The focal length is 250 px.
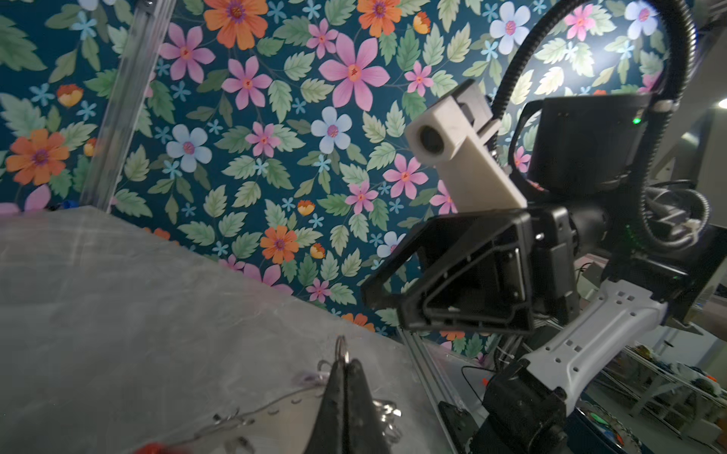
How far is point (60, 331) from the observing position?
260mm

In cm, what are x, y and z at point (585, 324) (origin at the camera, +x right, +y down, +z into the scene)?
(32.2, 11.9, 34.4)

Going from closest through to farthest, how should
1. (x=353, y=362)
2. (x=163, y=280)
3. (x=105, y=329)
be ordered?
(x=353, y=362) → (x=105, y=329) → (x=163, y=280)

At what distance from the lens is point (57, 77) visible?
14.86 inches

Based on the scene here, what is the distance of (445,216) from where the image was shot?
19.3 centimetres

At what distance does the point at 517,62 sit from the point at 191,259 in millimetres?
544

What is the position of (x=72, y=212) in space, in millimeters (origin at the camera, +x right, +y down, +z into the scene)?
(-474, -30, 437)

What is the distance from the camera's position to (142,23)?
0.46 meters

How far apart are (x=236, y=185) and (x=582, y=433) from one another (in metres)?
0.86

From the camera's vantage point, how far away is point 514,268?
14.9 centimetres

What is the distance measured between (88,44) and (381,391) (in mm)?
701

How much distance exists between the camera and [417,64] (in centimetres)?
53.6

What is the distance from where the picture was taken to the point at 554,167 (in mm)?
188

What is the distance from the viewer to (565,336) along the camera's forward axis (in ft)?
1.13

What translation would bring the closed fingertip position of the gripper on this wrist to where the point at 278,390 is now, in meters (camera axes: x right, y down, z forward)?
(-0.089, 0.142, 0.233)

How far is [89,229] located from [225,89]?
1.093 feet

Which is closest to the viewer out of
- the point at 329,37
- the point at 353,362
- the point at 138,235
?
the point at 353,362

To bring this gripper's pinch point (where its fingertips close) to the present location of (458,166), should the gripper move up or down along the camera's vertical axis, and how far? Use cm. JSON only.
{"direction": "up", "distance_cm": 9.2}

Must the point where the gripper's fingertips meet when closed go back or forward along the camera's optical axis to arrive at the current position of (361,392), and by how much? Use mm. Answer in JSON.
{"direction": "back", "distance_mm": 19}

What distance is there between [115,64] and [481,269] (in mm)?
658

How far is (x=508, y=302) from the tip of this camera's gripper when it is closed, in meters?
0.12

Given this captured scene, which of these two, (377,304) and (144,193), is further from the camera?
(144,193)

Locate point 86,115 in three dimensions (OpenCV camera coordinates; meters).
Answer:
(-0.457, -0.187, 0.442)

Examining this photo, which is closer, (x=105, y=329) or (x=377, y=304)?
(x=377, y=304)

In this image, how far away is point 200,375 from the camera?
0.29 meters

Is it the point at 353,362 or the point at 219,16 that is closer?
the point at 353,362

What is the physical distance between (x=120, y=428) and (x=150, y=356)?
0.253 feet
